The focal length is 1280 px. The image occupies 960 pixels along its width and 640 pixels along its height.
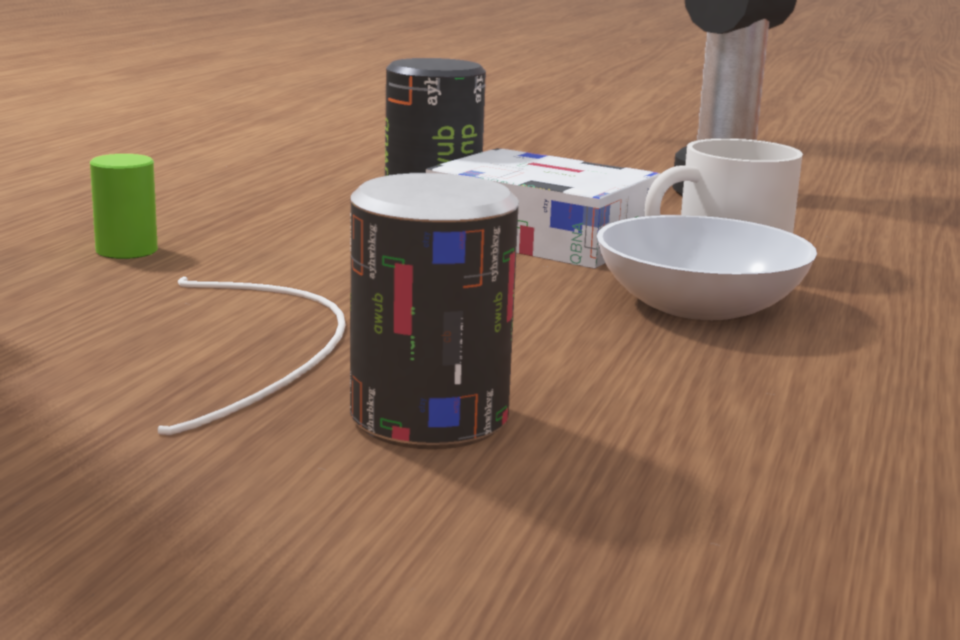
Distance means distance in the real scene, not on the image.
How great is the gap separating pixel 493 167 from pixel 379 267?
375 millimetres

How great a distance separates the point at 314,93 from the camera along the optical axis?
148.4 centimetres

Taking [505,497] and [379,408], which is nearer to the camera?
[505,497]

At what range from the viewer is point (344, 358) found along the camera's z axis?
0.673m

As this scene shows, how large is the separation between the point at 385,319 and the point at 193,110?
2.853 feet

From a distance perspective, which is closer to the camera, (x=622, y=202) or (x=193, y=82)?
(x=622, y=202)

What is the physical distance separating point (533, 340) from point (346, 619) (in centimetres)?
29.7

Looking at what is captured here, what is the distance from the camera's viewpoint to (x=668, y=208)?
1.014 m

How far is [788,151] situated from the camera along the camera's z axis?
86.7 cm

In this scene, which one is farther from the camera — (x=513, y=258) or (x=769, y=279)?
(x=769, y=279)

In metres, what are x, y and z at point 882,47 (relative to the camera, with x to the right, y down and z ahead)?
(0.673, -0.456, 2.147)

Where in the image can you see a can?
[431, 308]

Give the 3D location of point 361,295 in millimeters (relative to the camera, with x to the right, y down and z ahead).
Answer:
(-52, -11, 559)

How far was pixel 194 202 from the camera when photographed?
3.206 feet

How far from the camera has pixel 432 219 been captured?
0.531 meters

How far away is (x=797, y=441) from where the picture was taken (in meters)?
0.592

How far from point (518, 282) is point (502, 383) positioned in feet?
0.794

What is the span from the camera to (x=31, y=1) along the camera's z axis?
236.0 centimetres
